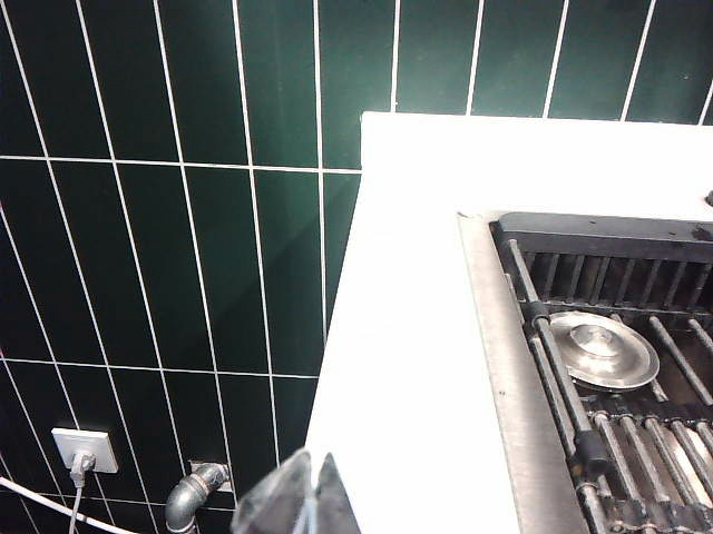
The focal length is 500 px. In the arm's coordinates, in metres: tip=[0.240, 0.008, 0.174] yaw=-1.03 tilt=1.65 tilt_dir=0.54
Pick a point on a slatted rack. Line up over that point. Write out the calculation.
Slatted rack: at (624, 401)
Where the gripper would land: below the image
Offset right in the image ≈ 0.180 m
Offset up in the image ≈ 0.203 m
Image right, in the arm's axes = (cos(yaw), sin(yaw)) = (cos(-1.03), sin(-1.03)) = (0.515, -0.857)
Image up, in the arm's axes = (-sin(yaw), cos(yaw)) = (0.857, 0.515)
Move = offset right × image right + offset up × image up = 0.180 × (0.515, -0.857) + 0.203 × (0.857, 0.515) = (0.267, -0.050) m
Target = tip + move = (0.240, 0.008) + (0.267, -0.050) = (0.507, -0.042) m
Length of the move = √(0.267² + (-0.050)²) = 0.272 m
Lined up before moving (within 0.02 m)? 0.272 ≥ 0.02, so no
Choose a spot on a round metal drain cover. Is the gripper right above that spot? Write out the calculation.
Round metal drain cover: at (603, 350)
Where the gripper would land: below the image
Offset right in the image ≈ 0.176 m
Offset up in the image ≈ 0.235 m
Image right, in the arm's axes = (cos(yaw), sin(yaw)) = (cos(-1.03), sin(-1.03)) = (0.515, -0.857)
Image up, in the arm's axes = (-sin(yaw), cos(yaw)) = (0.857, 0.515)
Move = offset right × image right + offset up × image up = 0.176 × (0.515, -0.857) + 0.235 × (0.857, 0.515) = (0.292, -0.030) m
Target = tip + move = (0.240, 0.008) + (0.292, -0.030) = (0.532, -0.022) m
Length of the move = √(0.292² + (-0.030)²) = 0.294 m
Lined up (within 0.02 m)? 0.294 ≥ 0.02, so no
